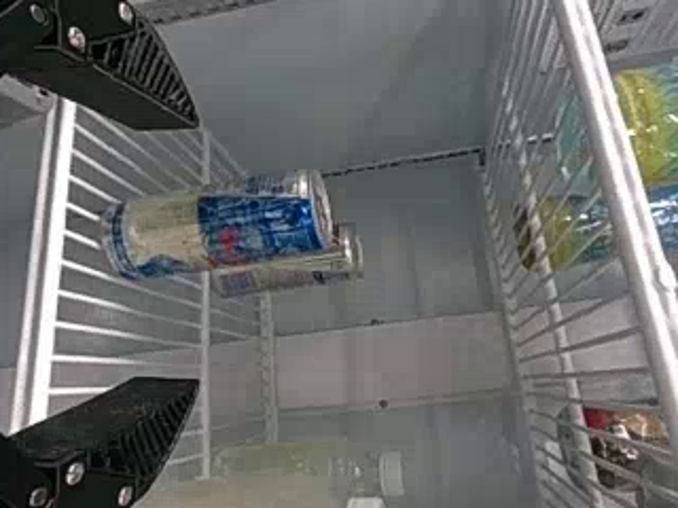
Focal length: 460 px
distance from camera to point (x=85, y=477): 11.0 centimeters.
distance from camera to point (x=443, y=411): 50.5 centimeters.
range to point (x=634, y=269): 17.7 centimeters.
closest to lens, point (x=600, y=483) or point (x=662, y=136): Point (x=662, y=136).
